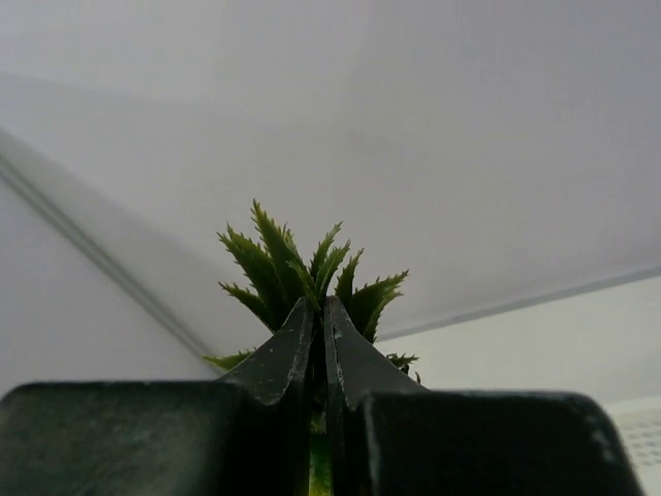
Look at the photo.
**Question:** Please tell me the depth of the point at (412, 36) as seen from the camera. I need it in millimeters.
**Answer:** I'd say 467 mm.

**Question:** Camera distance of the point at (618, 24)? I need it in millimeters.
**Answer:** It's about 408 mm away.

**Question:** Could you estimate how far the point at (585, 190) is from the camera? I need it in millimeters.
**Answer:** It's about 520 mm away.

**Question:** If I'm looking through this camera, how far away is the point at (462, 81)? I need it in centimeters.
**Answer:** The point at (462, 81) sits about 48.2 cm away.

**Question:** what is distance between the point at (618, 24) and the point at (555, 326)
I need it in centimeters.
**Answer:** Close to 38.6 cm.

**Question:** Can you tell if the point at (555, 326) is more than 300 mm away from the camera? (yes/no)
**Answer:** Yes.

